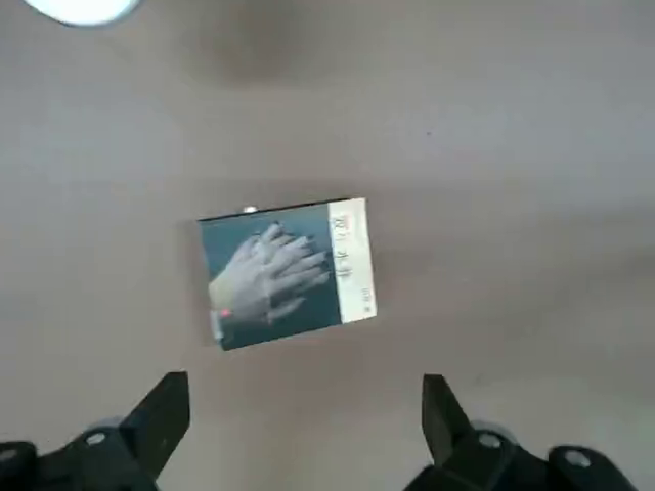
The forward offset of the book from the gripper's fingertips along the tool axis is 13.5in.
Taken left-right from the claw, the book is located 2.0in to the left.
